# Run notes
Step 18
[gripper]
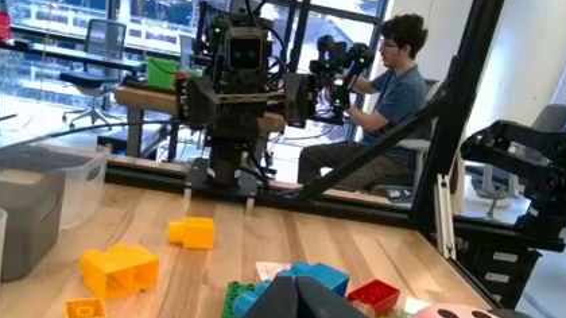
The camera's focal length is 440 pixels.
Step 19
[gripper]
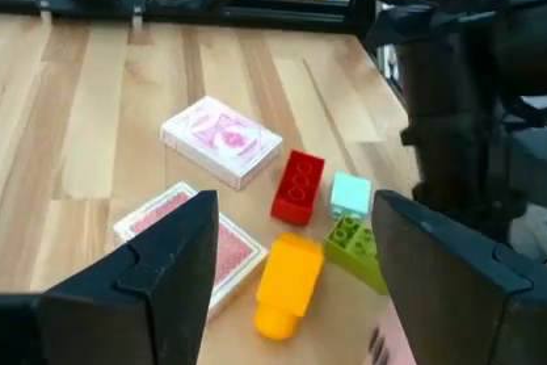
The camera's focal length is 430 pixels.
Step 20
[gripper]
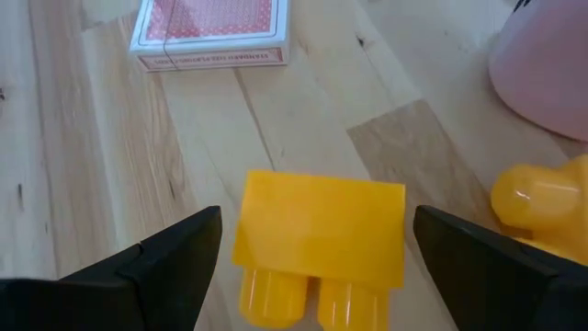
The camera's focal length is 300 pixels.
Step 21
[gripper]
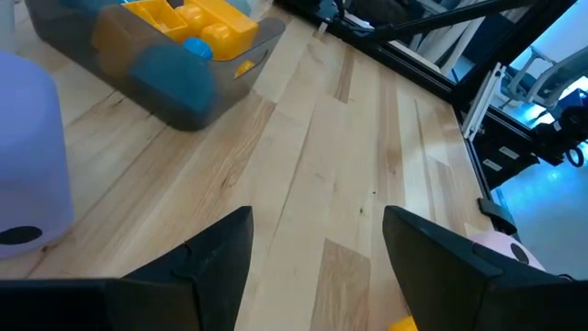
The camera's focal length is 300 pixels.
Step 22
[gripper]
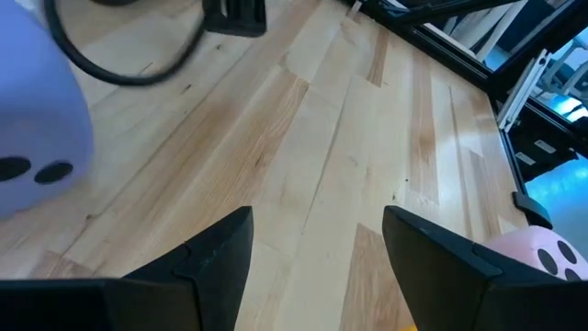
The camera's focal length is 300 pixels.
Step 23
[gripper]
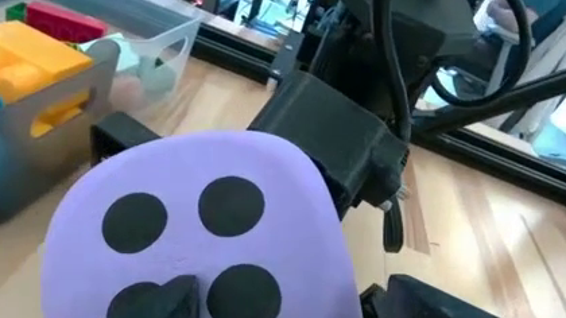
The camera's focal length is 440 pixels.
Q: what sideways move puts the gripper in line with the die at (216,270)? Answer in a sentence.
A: I'd say 2.1cm left.
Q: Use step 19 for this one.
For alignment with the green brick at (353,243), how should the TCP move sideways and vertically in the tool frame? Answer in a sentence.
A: I'd say 5.6cm right and 12.7cm down.
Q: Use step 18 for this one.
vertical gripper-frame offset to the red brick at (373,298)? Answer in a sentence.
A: Move 18.3cm down.
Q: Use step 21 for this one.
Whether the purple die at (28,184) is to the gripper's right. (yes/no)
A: No.
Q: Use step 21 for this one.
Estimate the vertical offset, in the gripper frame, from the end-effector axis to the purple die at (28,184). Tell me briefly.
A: Should be 0.7cm up.
